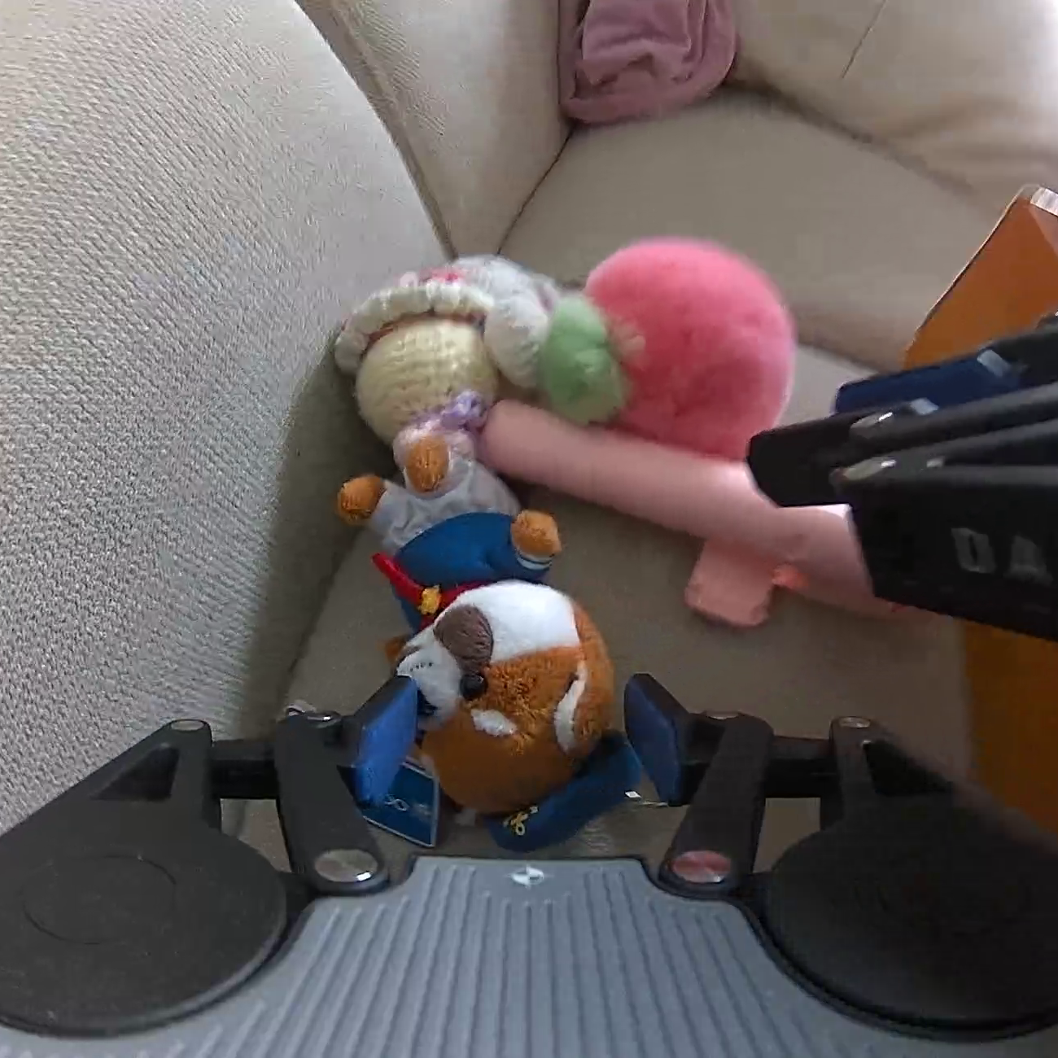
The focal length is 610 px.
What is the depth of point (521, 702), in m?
0.133
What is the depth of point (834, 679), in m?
0.190
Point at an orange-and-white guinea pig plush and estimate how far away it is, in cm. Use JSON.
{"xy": [516, 692], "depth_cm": 13.3}
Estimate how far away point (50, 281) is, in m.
0.105
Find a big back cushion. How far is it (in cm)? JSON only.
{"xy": [76, 367], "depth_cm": 11.8}
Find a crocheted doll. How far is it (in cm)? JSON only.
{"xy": [426, 359], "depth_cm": 18.8}
